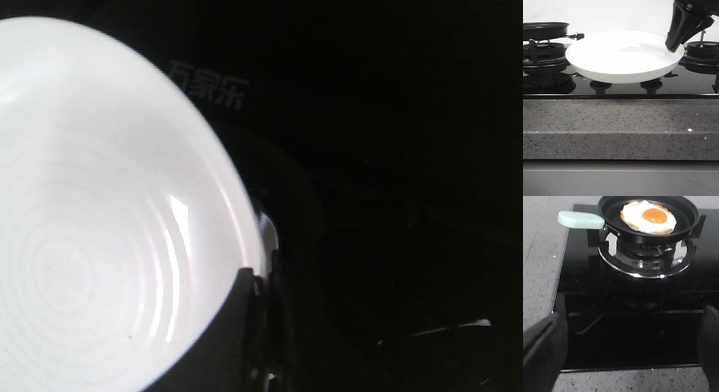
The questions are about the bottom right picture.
Input: Can you estimate how long the pale green handle near (579, 219) is?
A) 119 mm
B) 63 mm
Output: B) 63 mm
Input: how far the round shallow black pan near (648, 214) from the pale green handle near (579, 219)
A) 244 mm
B) 140 mm
Output: B) 140 mm
